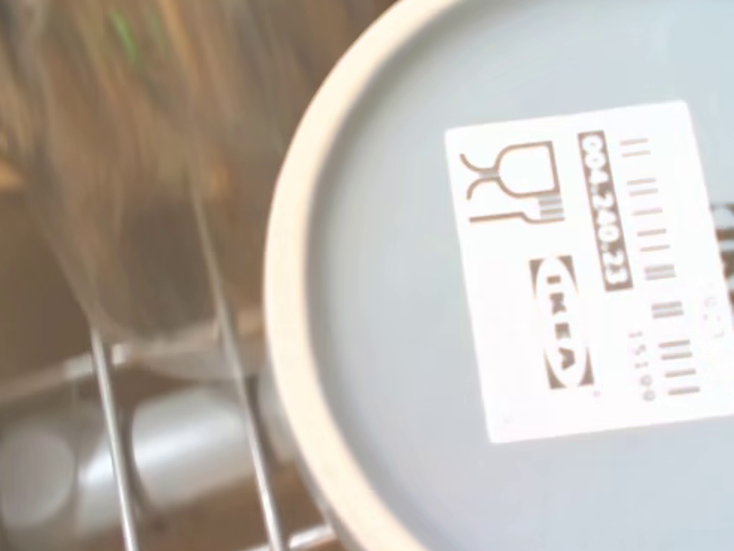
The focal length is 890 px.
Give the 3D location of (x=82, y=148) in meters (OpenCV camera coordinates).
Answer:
(-0.053, -0.024, 0.171)

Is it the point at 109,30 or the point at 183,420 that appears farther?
the point at 183,420

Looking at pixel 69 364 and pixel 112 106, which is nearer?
pixel 112 106

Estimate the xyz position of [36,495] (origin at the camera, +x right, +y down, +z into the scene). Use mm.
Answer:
(-80, 53, 222)

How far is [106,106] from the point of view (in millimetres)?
164

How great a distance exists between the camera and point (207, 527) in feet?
0.723

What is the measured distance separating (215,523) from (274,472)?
0.020m

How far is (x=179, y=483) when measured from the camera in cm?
22.1

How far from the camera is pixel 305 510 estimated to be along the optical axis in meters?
0.217

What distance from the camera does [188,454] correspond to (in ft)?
0.727

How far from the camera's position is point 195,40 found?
15.8cm

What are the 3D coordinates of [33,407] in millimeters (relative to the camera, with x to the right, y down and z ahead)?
(-84, 33, 231)

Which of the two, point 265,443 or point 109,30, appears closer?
point 109,30

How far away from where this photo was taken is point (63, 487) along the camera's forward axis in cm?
22.2

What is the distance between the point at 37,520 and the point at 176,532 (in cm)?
3.4

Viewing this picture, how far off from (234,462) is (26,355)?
6.3 centimetres

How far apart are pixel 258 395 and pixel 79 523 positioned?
52 millimetres

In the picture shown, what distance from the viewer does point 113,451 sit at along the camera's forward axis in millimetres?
219

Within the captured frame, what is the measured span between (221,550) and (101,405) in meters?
0.047

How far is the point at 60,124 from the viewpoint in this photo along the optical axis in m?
0.168

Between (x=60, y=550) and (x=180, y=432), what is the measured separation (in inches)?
1.57
